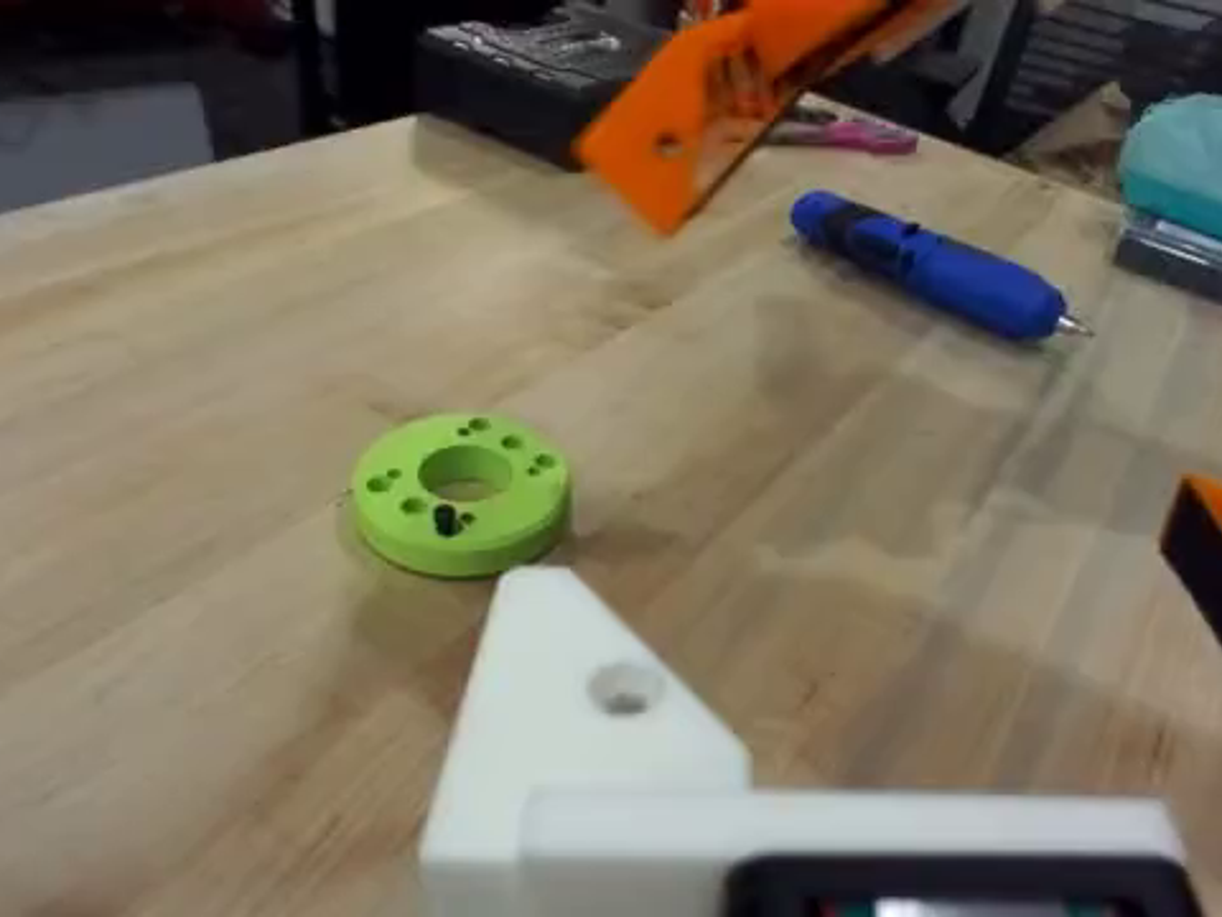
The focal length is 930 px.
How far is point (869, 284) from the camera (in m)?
0.656
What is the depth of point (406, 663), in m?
0.336
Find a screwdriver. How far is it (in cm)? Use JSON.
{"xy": [953, 276], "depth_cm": 61.8}
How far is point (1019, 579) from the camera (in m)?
0.433
